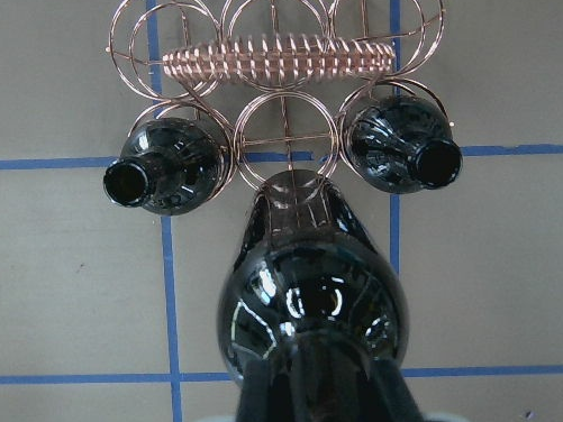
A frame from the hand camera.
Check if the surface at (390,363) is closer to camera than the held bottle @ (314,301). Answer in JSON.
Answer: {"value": true}
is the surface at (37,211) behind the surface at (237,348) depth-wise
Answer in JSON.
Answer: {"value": true}
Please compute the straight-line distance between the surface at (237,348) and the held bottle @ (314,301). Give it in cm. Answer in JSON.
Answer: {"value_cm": 3.4}
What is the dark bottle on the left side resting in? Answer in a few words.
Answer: A copper-coloured wire rack
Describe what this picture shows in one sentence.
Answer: A copper-coloured wire rack with dark glossy bottles in it sits on a grey surface, with another dark bottle close to the camera at the gripper.
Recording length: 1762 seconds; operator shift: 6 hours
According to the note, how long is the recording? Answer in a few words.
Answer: 1762 seconds
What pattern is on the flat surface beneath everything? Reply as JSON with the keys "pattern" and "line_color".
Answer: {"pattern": "grid of lines", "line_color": "blue"}
